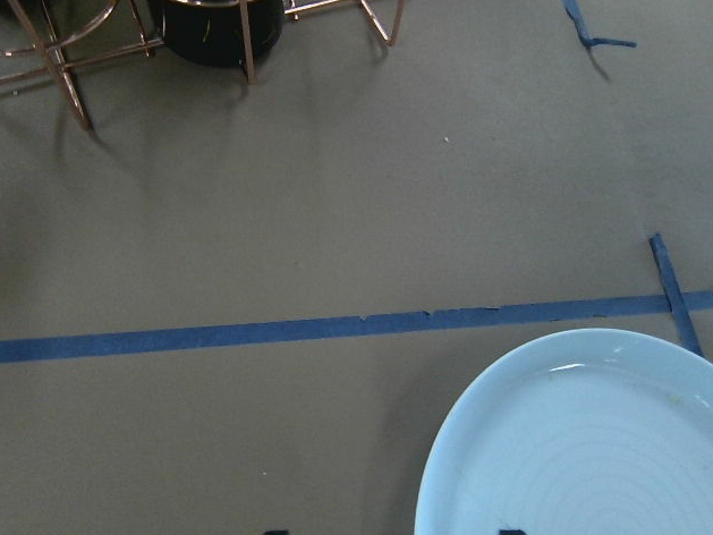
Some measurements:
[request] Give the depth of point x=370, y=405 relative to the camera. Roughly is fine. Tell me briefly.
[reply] About 23 centimetres from the camera.
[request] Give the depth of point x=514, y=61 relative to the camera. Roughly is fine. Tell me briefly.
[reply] About 32 centimetres from the camera.
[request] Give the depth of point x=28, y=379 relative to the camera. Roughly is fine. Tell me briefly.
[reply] About 22 centimetres from the camera.
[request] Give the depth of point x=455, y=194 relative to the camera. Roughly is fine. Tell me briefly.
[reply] About 28 centimetres from the camera.
